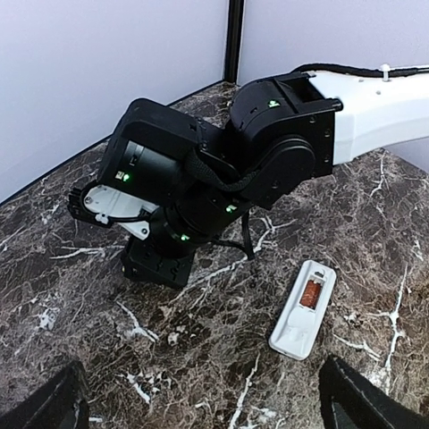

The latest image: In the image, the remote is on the right.
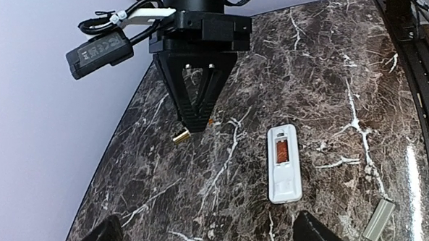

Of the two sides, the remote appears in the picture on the right.
